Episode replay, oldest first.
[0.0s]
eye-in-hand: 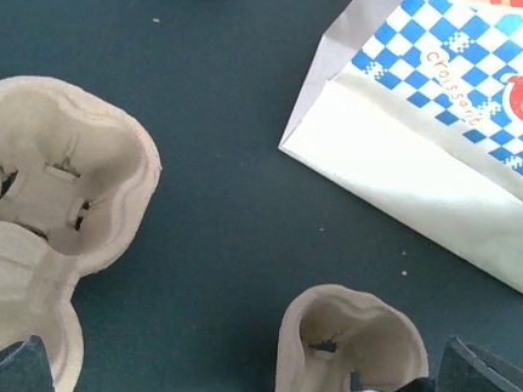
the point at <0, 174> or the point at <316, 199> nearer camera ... The point at <0, 174>
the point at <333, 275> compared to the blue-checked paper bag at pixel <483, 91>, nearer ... The blue-checked paper bag at pixel <483, 91>
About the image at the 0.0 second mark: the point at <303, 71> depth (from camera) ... 0.431 meters
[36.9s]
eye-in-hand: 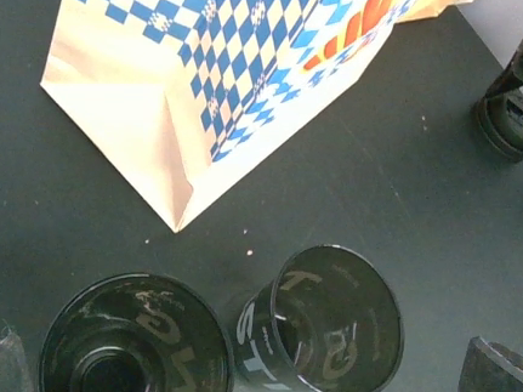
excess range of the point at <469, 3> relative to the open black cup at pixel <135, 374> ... 0.431 meters
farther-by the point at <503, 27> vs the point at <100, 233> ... 0.378 meters
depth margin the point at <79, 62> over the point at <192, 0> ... 0.057 meters
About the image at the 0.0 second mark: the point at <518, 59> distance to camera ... 0.273 meters
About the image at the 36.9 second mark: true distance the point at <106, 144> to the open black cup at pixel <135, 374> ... 0.160 meters
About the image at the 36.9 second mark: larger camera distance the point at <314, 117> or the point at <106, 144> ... The point at <314, 117>
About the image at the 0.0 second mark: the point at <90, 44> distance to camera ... 0.344 meters
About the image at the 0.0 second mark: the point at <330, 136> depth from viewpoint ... 0.359 meters
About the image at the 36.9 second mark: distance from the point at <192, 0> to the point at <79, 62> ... 0.103 meters
